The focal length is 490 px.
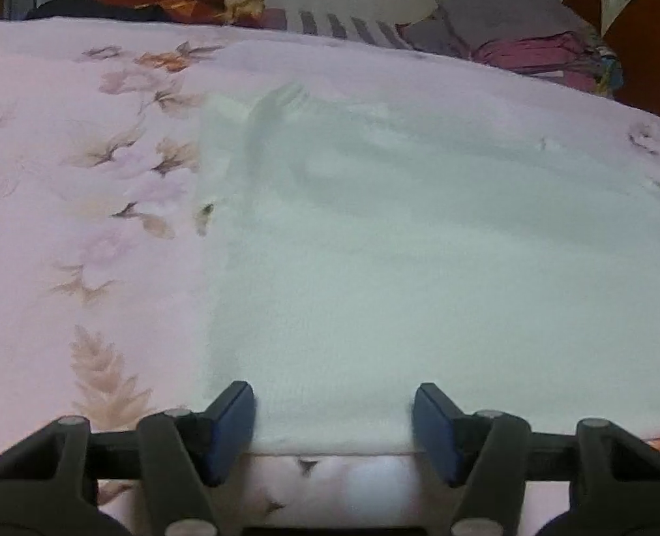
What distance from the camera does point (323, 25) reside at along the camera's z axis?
1.573m

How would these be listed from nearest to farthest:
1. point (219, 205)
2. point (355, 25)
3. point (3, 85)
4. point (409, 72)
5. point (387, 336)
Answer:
point (387, 336)
point (219, 205)
point (3, 85)
point (409, 72)
point (355, 25)

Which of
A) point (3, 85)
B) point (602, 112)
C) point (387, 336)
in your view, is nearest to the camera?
point (387, 336)

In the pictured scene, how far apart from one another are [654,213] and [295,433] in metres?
0.361

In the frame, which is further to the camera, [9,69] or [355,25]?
[355,25]

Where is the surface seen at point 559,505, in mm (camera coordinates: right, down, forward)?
(83, 85, 146)

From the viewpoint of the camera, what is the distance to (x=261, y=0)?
4.205 ft

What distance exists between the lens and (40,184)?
0.784 feet

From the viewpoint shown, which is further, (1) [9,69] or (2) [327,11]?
(2) [327,11]

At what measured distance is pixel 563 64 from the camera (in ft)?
4.159

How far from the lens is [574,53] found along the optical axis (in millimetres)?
1261

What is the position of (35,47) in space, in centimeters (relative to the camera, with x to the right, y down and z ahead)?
(-29.5, -22.2, 38.5)

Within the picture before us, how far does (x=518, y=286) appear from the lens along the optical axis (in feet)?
0.796

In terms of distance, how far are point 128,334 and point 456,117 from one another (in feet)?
1.107

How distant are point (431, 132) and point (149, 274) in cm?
25.4

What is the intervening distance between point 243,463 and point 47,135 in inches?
10.08

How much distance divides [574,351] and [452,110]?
0.273m

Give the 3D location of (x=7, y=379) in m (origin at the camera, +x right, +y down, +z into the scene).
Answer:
(-0.122, 0.041, 0.151)

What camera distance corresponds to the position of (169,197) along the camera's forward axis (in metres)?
0.248

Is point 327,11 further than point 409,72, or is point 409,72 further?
point 327,11

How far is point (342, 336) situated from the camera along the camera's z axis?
197 millimetres

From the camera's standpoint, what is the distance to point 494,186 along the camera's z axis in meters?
0.318

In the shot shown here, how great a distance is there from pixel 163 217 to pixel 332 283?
0.307 feet
